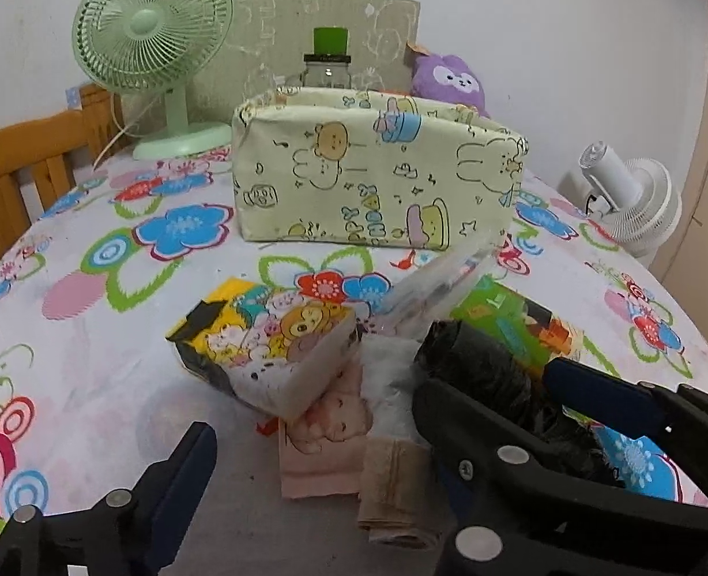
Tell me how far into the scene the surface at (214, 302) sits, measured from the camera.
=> Looks like 155 mm.
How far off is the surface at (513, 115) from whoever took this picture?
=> It's 685 mm away.
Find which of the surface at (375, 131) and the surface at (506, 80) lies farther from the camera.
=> The surface at (506, 80), it's more distant.
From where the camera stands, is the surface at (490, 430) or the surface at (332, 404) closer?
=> That's the surface at (490, 430).
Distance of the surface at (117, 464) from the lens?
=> Around 109 mm.
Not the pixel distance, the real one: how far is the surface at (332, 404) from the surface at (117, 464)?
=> Roughly 97 mm in a straight line.
